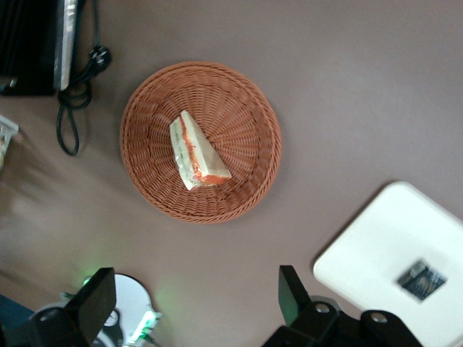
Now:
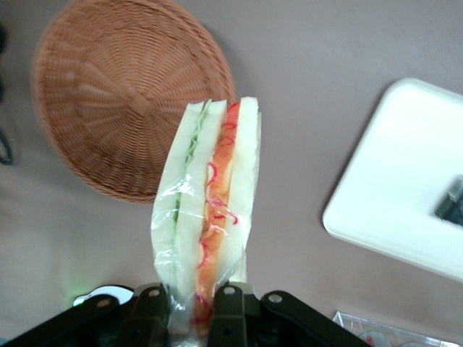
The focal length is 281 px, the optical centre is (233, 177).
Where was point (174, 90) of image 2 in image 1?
[231, 141]
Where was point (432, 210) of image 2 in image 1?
[396, 278]
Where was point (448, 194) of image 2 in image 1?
[410, 270]
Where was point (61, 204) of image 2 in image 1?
[103, 198]
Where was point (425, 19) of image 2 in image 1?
[424, 145]
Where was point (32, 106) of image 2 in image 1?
[110, 117]
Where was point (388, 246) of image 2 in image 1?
[356, 298]
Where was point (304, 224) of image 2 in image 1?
[298, 265]
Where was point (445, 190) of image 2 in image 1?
[409, 266]
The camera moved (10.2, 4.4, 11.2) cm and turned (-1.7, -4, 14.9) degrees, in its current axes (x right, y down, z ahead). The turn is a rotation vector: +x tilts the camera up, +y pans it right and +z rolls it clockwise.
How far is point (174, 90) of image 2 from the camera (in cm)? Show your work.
In image 1: (231, 141)
Lens distortion: small
With the camera's turn undone = (231, 141) rotated by (1.7, 4, -14.9) degrees = (240, 132)
Disparity in x = 240 − 174 = 66 px
Pixels from centre = 240 − 233 = 7 px
Depth = (focal length × move right − pixels from centre × move ahead) / disparity = (281 × 10.2 − 7 × 11.2) / 66 = (2866.2 − 78.4) / 66 = 2787.8 / 66 = 42.2 cm
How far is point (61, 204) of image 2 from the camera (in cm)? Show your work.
In image 1: (103, 198)
Lens distortion: small
With the camera's turn undone = (103, 198) rotated by (1.7, 4, -14.9) degrees = (135, 218)
Disparity in x = 135 − 61 = 74 px
Pixels from centre = 135 − 233 = -98 px
Depth = (focal length × move right − pixels from centre × move ahead) / disparity = (281 × 10.2 − (-98) × 11.2) / 74 = (2866.2 − (-1097.6)) / 74 = 3963.8 / 74 = 53.6 cm
